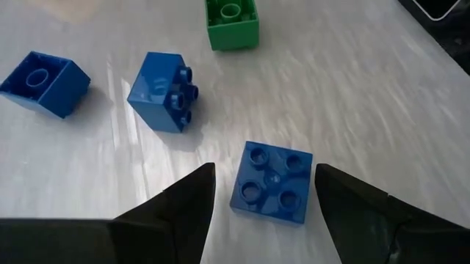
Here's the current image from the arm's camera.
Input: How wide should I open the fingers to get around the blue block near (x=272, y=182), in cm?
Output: About 3.2 centimeters.
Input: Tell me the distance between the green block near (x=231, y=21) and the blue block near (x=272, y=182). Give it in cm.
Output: About 10.5 centimeters.
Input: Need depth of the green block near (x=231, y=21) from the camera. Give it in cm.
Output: About 15.0 centimeters.
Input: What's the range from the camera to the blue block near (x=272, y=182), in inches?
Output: About 4.2 inches.
